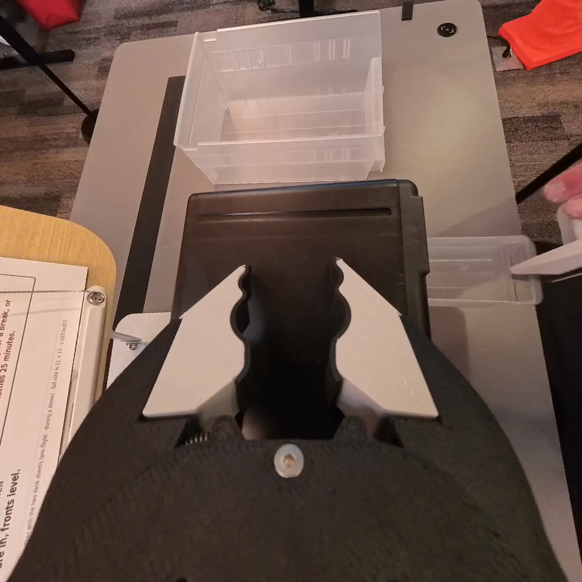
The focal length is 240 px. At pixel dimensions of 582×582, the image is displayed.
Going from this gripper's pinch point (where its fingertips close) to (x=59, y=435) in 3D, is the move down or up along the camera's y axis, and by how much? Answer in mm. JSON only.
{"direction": "down", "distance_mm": 127}

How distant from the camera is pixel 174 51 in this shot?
1.729 ft

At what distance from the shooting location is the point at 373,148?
32.5cm

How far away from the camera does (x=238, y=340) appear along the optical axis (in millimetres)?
82

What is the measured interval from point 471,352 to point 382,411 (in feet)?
1.13

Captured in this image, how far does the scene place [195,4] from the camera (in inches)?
62.89

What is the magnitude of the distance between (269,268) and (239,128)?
425 millimetres

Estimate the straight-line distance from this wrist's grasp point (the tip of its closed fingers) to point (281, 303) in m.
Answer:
0.02

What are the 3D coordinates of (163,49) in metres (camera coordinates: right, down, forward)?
(-0.278, -0.527, 0.533)

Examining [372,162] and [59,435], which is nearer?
[59,435]

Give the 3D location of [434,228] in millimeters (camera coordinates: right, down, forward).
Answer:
(216, -95, 369)

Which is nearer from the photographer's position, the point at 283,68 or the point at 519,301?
the point at 519,301

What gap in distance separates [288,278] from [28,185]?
80.90 inches

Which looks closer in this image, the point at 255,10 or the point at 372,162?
the point at 372,162

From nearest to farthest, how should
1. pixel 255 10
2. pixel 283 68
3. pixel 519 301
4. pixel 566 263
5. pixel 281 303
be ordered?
pixel 281 303 < pixel 566 263 < pixel 519 301 < pixel 283 68 < pixel 255 10

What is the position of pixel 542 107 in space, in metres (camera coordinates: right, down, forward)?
(1.169, -0.854, 1.134)

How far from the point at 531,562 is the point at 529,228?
1.40m

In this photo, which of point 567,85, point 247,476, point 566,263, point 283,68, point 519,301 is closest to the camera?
point 247,476

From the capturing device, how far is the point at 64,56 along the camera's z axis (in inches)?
62.69

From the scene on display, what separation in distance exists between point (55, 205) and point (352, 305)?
6.191 feet

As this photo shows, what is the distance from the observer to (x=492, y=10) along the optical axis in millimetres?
1295

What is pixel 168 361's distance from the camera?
0.07m

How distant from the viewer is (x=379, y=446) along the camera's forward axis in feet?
0.17

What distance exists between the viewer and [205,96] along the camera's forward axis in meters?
0.41

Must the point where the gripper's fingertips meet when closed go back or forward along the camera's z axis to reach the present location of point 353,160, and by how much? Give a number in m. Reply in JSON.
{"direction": "forward", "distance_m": 0.201}

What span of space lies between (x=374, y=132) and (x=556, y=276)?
30.1 centimetres

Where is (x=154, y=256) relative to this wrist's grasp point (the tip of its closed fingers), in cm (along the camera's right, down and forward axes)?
(-23.4, -4.4, 26.6)
